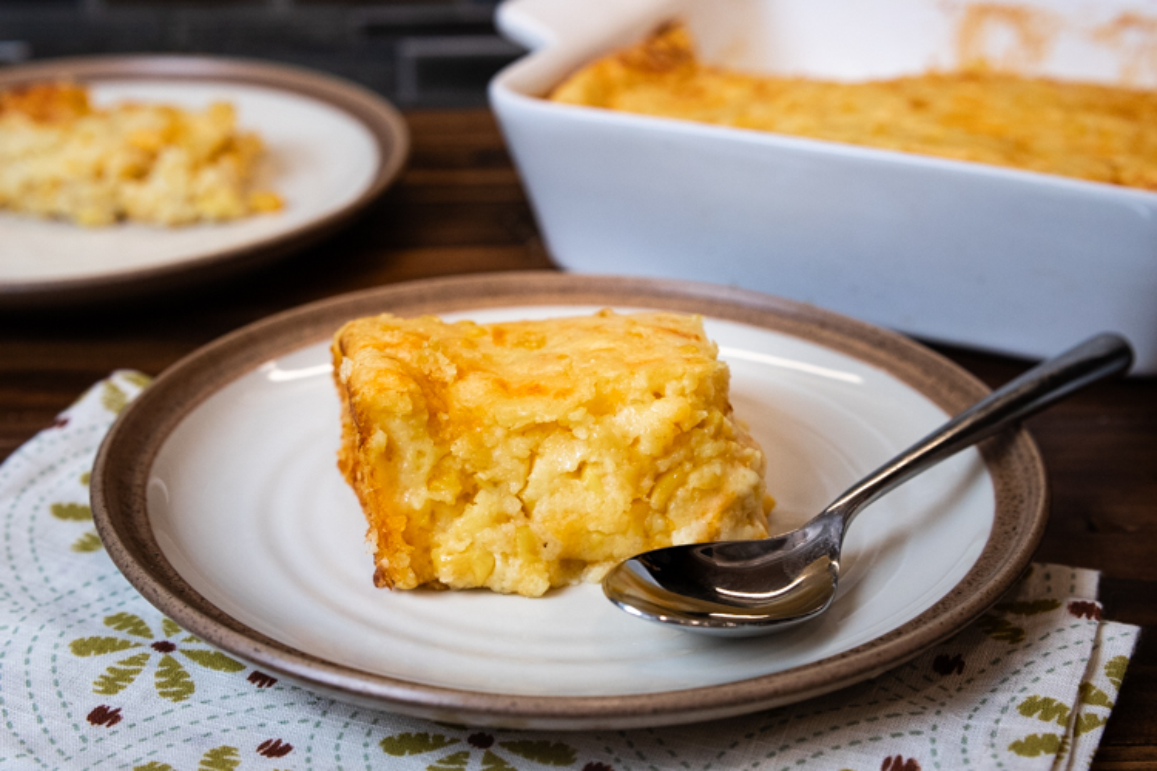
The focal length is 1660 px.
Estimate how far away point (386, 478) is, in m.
0.36
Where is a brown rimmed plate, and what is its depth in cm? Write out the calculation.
Location: (570, 651)
Endpoints: (99, 520), (1040, 512)
Size in pixels = √((1040 - 99)² + (520 - 512)²) = 941 px
True size ≈ 21.1 cm
Distance = focal length × true size / size in pixels = 1660 × 21.1 / 941 = 37.2 cm
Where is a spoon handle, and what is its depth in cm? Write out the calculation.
Location: (994, 417)
Endpoints: (824, 512), (1123, 340)
Size in pixels = √((1123 - 824)² + (512 - 340)²) = 345 px
True size ≈ 8.1 cm
Distance = focal length × true size / size in pixels = 1660 × 8.1 / 345 = 39.0 cm
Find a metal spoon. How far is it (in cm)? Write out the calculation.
Location: (816, 548)
Endpoints: (640, 617), (1126, 344)
Size in pixels = √((1126 - 640)² + (617 - 344)²) = 557 px
True size ≈ 12.1 cm
Distance = focal length × true size / size in pixels = 1660 × 12.1 / 557 = 36.1 cm
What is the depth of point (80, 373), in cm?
47.8
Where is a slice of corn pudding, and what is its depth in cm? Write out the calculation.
Location: (540, 446)
Endpoints: (343, 443), (759, 449)
Size in pixels = √((759 - 343)² + (449 - 443)²) = 416 px
True size ≈ 9.2 cm
Distance = focal length × true size / size in pixels = 1660 × 9.2 / 416 = 36.7 cm
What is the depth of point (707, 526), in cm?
36.9
